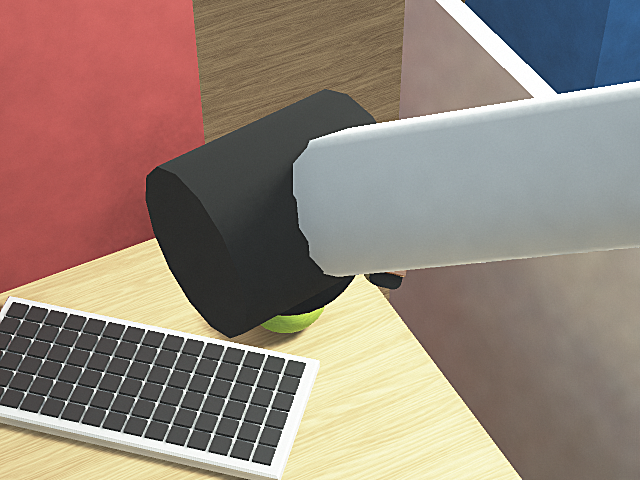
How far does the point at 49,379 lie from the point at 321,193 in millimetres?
744

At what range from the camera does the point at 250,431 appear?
1084 mm

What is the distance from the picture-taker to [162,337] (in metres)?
1.16

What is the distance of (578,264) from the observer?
3.642 feet

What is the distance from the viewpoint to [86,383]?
44.09 inches

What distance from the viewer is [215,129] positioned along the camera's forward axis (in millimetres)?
2584

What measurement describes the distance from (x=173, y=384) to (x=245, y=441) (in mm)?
88

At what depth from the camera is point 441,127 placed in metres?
0.42

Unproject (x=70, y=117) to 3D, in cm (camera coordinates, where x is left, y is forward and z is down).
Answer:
(29.3, 150.4, -14.4)

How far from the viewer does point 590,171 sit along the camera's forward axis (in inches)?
15.36

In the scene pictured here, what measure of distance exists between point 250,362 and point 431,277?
0.34 m

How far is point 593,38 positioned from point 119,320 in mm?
1338

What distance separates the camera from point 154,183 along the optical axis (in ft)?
1.52

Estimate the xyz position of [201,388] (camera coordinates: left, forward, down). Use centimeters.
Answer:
(10.3, 111.6, 12.9)

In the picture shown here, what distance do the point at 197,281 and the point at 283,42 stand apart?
92.88 inches

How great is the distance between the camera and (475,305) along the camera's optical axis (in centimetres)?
133.0

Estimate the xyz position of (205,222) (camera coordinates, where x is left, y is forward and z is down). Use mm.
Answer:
(39, 436, -6)

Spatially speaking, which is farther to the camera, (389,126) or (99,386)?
(99,386)

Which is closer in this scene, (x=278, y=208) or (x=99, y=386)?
(x=278, y=208)

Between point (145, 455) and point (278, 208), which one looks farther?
point (145, 455)

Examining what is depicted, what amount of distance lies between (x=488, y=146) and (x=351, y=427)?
0.72 metres
